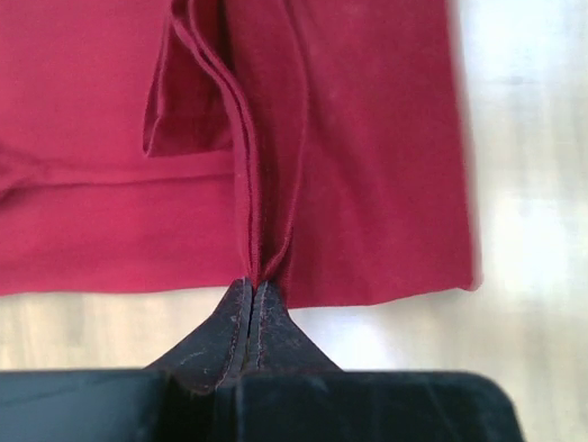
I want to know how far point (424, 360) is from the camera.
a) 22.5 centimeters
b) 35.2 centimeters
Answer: a) 22.5 centimeters
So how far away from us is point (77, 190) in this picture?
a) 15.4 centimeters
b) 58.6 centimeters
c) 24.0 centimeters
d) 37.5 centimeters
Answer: c) 24.0 centimeters
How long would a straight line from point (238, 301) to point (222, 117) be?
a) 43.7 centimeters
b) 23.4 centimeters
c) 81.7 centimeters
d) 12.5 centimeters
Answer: d) 12.5 centimeters
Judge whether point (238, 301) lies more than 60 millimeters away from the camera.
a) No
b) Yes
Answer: b) Yes
